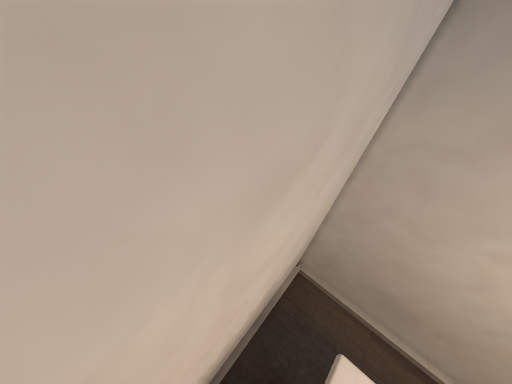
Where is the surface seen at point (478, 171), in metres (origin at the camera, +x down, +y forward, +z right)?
(-0.109, 1.130, 1.188)

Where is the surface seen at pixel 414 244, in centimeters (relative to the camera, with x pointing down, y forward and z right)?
(39.3, 158.3, 118.5)

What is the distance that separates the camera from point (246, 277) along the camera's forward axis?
61.7 cm

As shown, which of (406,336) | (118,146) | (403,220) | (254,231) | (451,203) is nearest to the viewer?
(118,146)

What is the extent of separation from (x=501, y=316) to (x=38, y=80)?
2.406 m

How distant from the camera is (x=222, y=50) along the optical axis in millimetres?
140

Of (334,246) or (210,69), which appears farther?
(334,246)

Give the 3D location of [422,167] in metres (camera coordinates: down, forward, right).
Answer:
(-0.149, 1.287, 1.012)

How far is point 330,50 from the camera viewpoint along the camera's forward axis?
261mm

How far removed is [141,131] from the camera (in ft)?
0.416

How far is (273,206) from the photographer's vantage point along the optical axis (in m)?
0.437

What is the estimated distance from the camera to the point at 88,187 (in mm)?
120

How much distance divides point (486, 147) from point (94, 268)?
1589 millimetres

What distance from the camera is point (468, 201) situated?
1.228 m

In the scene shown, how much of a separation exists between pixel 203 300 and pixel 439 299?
2127 mm

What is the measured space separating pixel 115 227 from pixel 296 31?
221 mm

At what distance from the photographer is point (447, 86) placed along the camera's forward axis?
1.038 metres

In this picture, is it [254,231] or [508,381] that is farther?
[508,381]

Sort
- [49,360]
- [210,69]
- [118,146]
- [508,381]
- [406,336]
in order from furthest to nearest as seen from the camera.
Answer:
[406,336] → [508,381] → [49,360] → [210,69] → [118,146]

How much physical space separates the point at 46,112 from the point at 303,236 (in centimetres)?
135.5

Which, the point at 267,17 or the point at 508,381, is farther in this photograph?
the point at 508,381

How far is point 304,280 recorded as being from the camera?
2.658 m

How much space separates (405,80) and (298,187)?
1.056m
